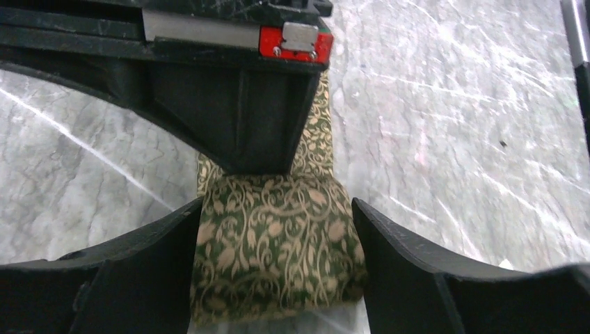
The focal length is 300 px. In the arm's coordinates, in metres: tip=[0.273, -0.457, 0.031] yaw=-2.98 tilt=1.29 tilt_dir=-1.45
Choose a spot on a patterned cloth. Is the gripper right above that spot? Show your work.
Patterned cloth: at (279, 255)
Going straight down, the gripper lands at: (278, 211)
Offset right in the picture: about -0.005 m
Offset up in the picture: about -0.029 m
Picture right, in the arm's axes = (cos(yaw), sin(yaw)) = (cos(-2.98), sin(-2.98)) = (-0.987, -0.161)
Picture up, in the arm's axes = (-sin(yaw), cos(yaw)) = (0.161, -0.987)
Move = offset right * picture right + offset up * picture up = -0.005 * (-0.987, -0.161) + (-0.029) * (0.161, -0.987) = (0.000, 0.029) m
Goal = tip + move = (0.273, -0.457) + (0.000, 0.029) = (0.273, -0.428) m
Distance to move = sqrt(0.000^2 + 0.029^2) = 0.029 m
Lined up (within 0.02 m)? 0.029 >= 0.02, so no
